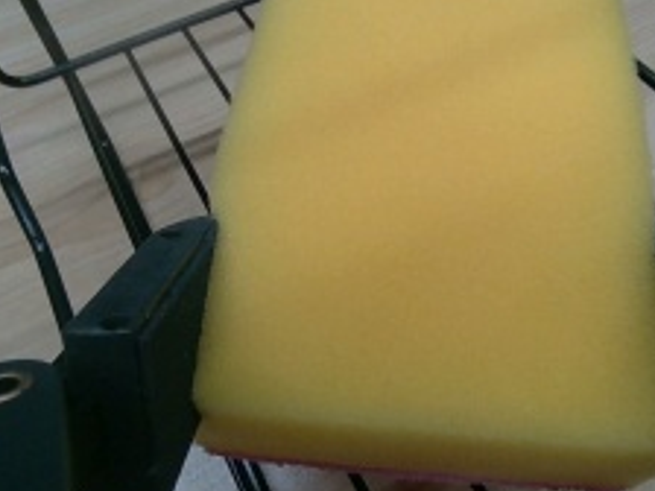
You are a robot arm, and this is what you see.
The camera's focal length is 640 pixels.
depth of the sponge seen at (443, 182)
Report lengths in centimeters. Round it.
Approximately 8 cm
the depth at the spot at (24, 328)? Report lengths in centimeters. Round it.
Approximately 18 cm
What is the depth value of the spot at (331, 51)? Report lengths in centimeters. Round it.
Approximately 10 cm
As seen in the photo, which lies farther from the camera: the spot at (200, 325) or the spot at (42, 416)?
The spot at (200, 325)
